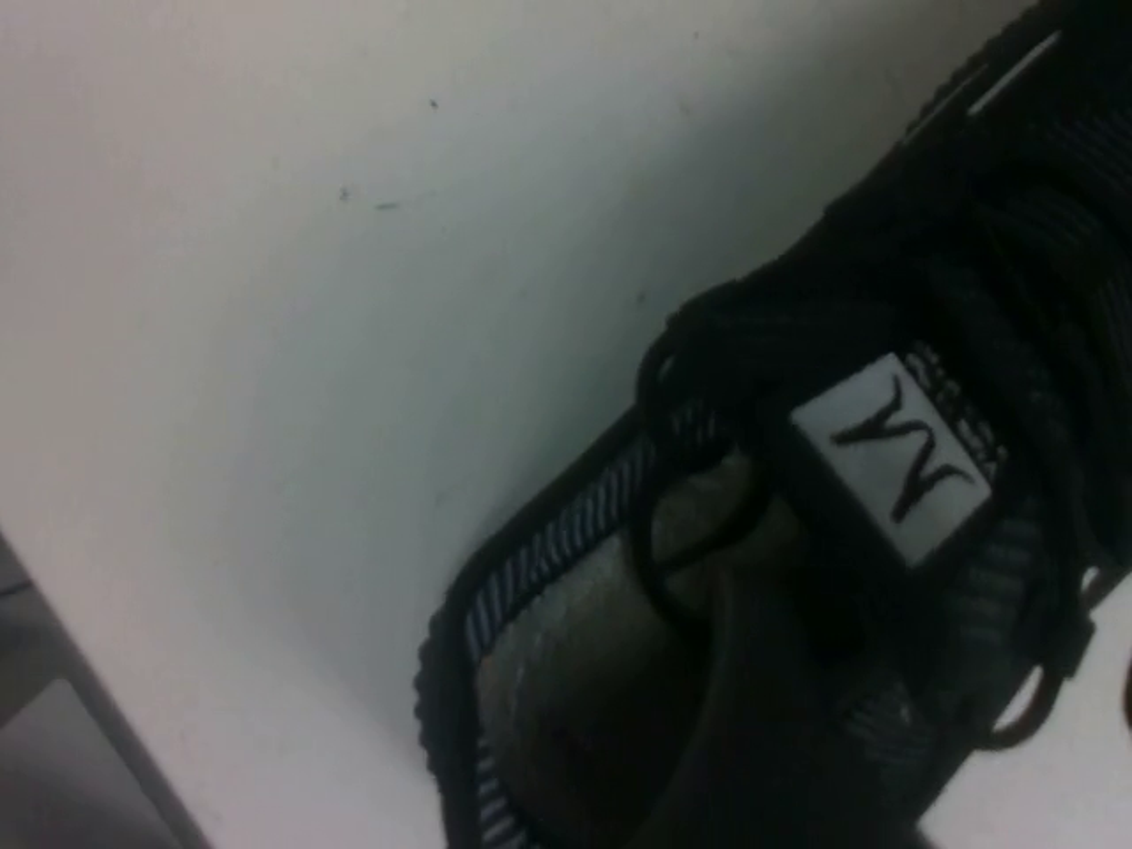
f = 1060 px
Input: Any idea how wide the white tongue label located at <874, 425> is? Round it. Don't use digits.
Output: Three centimetres
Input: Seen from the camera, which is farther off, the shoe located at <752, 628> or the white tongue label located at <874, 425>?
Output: The white tongue label
